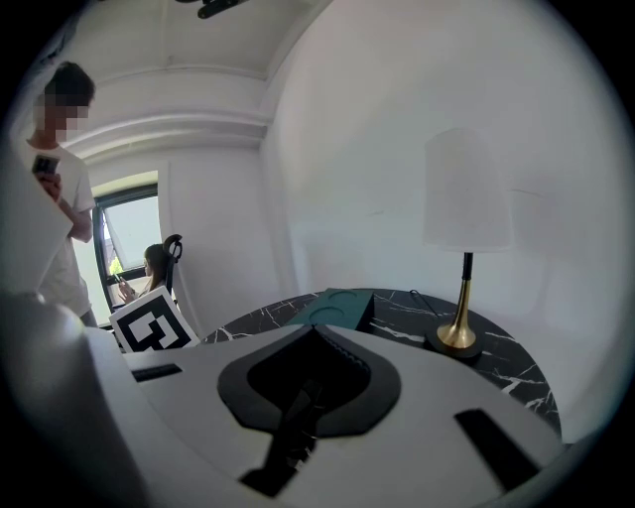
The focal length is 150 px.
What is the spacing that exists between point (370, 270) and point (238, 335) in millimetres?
536

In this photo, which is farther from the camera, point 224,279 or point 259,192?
point 259,192

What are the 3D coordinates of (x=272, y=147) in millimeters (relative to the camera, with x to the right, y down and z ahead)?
(-394, -909, 1097)

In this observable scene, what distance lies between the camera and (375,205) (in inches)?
20.66

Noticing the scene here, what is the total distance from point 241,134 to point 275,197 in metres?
0.747

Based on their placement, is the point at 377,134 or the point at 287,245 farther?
the point at 287,245

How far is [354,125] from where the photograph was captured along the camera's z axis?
1.605 ft

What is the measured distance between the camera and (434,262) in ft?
1.304

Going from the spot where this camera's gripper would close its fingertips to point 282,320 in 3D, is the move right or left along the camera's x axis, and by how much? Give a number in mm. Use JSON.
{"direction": "left", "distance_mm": 105}

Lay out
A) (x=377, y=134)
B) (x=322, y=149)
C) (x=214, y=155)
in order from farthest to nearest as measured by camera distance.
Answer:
(x=214, y=155), (x=322, y=149), (x=377, y=134)

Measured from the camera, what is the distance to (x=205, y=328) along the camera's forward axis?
1.205 metres

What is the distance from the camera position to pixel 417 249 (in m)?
0.436

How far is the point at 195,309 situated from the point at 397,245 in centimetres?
169.1

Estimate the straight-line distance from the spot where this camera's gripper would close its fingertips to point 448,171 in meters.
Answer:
0.263

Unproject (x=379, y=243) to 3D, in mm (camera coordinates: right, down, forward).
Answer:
(234, -37, 548)

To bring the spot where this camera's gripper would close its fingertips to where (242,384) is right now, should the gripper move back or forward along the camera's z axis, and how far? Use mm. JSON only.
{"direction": "back", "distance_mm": 59}

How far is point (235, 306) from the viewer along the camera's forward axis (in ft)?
4.500

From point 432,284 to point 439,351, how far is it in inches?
10.63

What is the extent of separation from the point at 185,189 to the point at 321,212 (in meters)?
1.316

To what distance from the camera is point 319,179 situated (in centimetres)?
73.2

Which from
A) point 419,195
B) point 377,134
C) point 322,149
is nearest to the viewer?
point 419,195

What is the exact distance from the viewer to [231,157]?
48.97 inches

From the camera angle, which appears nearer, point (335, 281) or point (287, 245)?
point (335, 281)

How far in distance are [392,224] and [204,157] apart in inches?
67.25

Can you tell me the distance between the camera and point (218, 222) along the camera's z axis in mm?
1244

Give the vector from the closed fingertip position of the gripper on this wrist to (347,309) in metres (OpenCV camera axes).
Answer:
(0.076, 0.077, 0.228)

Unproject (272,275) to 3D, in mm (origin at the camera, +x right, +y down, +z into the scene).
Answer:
(-500, 240, 1578)
